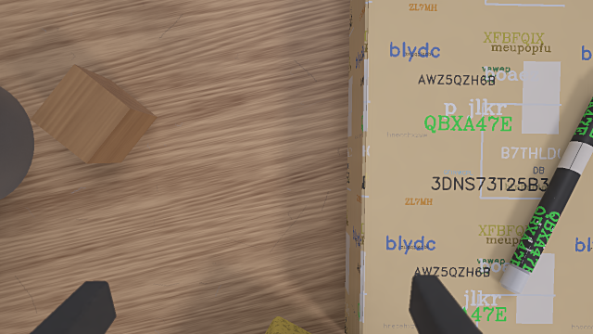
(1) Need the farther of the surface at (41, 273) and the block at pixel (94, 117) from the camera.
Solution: the surface at (41, 273)
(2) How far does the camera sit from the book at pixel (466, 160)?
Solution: about 12.9 cm
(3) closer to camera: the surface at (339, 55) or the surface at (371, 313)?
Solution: the surface at (371, 313)
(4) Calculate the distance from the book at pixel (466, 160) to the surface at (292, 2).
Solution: about 10.5 cm
